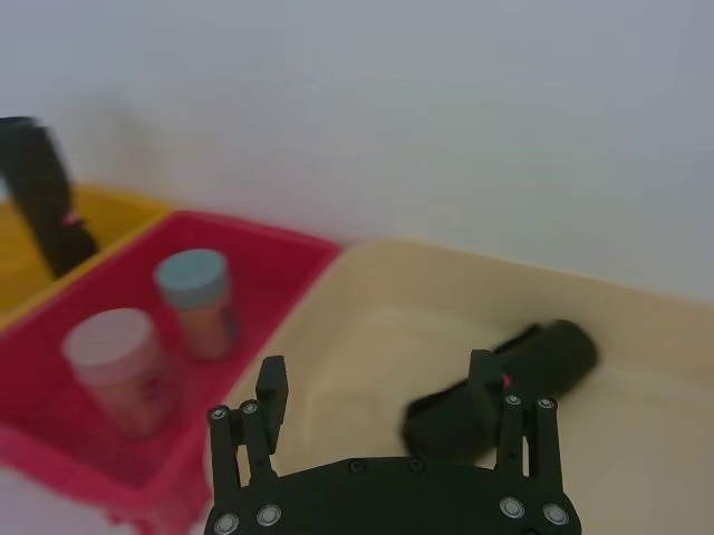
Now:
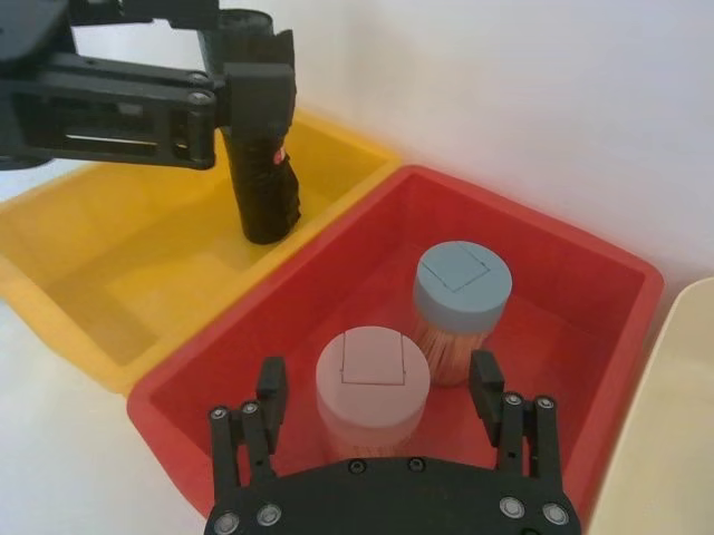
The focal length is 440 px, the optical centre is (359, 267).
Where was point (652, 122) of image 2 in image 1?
[251, 150]
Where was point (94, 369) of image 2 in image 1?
out of view
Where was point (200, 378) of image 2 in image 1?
out of view
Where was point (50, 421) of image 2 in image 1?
out of view
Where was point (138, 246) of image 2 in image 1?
out of view
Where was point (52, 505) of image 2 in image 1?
out of view
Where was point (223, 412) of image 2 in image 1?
on the gripper
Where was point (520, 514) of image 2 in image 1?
on the gripper
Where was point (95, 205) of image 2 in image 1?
out of view
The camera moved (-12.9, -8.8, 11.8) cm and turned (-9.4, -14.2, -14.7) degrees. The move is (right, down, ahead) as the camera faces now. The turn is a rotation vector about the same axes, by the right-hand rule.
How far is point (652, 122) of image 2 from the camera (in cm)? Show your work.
Same point in image 1: (251, 150)
Lens distortion: small
Corrected for the turn = (251, 150) rotated by (9.4, 14.2, 14.7) degrees = (402, 61)
Shift in x = 402 - 652 = -250 px
Pixels from centre = 402 - 359 = 43 px
Depth = (focal length · move right - pixels from centre · move ahead) / shift = (440 · (-12.9) - 43 · 11.8) / (-250) = (-5676 - 507.4) / (-250) = -6183.4 / (-250) = 24.7 cm
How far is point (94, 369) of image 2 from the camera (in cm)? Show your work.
Same point in image 1: out of view, so can't triangulate
Depth by eye ≈ 20.9 cm
